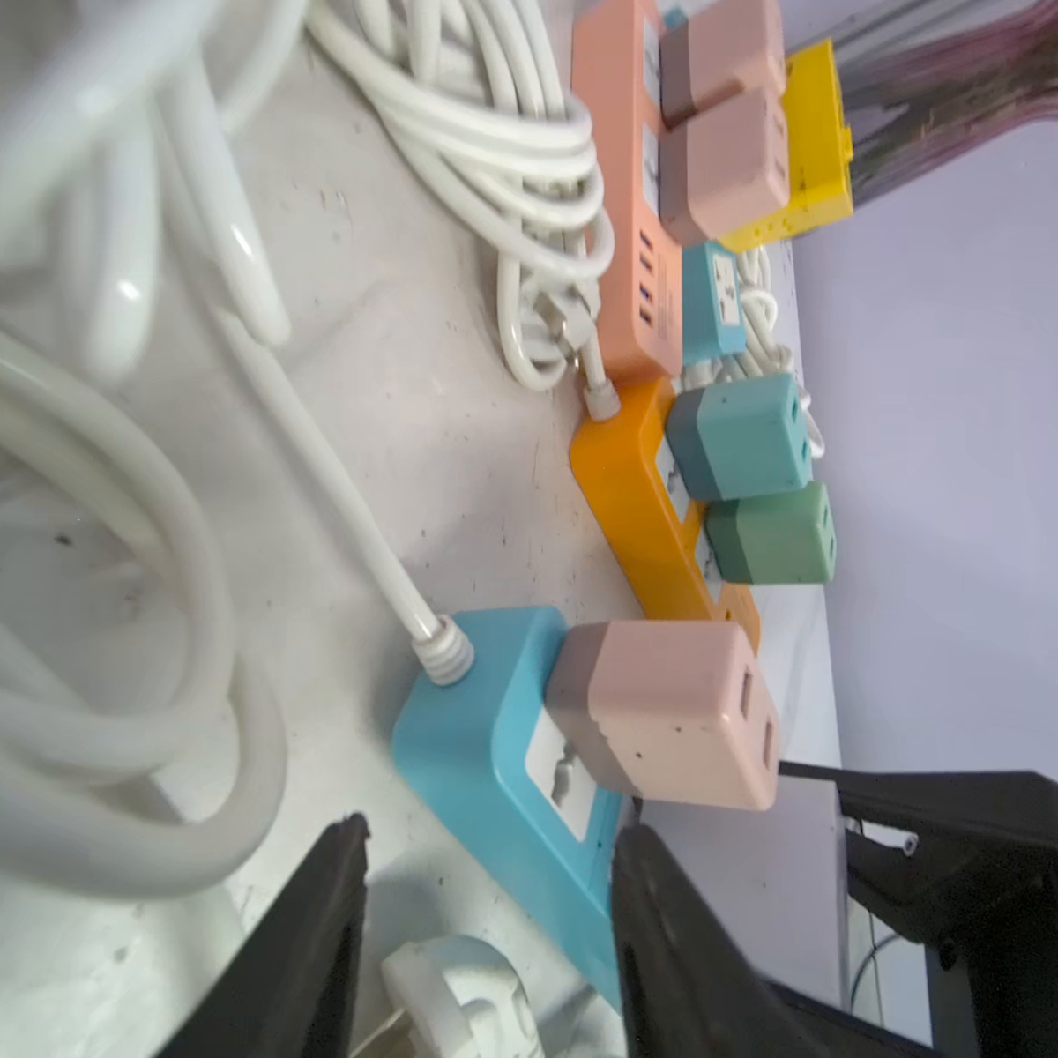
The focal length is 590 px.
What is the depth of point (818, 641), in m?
0.57
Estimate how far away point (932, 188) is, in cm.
56.1
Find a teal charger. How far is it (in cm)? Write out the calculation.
Position in the image: (738, 438)
Edge pixels: (729, 383), (748, 497)
Span in the image = √((748 − 729)² + (497 − 383)²) = 116 px
Real span ≈ 4.5 cm
Distance = focal length × real span ÷ span in the image = 590 × 4.5 ÷ 116 = 22.9 cm
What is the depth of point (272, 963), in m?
0.07
